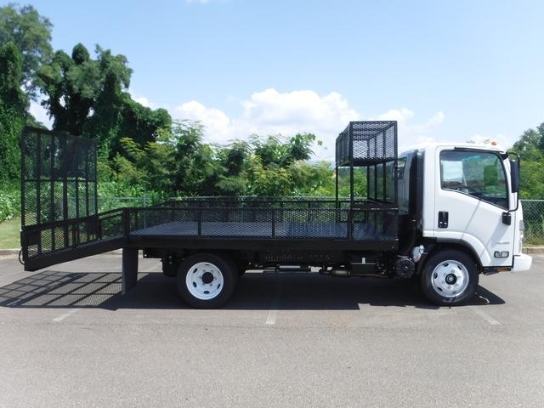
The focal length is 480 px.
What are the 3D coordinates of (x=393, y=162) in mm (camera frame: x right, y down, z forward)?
(1785, -603, 7086)

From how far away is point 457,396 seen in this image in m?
3.99

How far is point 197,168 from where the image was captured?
13812 millimetres

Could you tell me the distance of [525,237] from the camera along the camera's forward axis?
12.3 metres

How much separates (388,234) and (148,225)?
360 centimetres

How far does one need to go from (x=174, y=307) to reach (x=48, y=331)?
5.49 ft

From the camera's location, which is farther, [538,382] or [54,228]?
[54,228]

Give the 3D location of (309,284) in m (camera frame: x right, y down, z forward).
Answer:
(0.65, 1.37, 8.28)

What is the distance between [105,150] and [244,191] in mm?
19142

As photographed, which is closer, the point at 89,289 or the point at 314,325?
the point at 314,325

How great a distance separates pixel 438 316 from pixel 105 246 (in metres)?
4.60

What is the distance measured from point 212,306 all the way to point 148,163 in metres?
8.93

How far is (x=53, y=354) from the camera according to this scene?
4945 millimetres

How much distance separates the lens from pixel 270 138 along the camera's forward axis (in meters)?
15.2

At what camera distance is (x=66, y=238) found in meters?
7.03

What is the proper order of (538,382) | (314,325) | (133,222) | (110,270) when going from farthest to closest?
1. (110,270)
2. (133,222)
3. (314,325)
4. (538,382)

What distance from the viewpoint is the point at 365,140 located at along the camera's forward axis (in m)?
6.99

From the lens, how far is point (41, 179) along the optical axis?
6.83 m

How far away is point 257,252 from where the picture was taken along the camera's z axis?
22.7 ft

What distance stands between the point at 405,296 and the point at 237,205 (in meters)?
3.80

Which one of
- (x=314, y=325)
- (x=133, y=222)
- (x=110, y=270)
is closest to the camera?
(x=314, y=325)

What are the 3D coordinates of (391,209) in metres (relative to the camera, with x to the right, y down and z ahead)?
(1.59, 0.07, 6.44)

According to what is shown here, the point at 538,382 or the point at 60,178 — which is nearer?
the point at 538,382
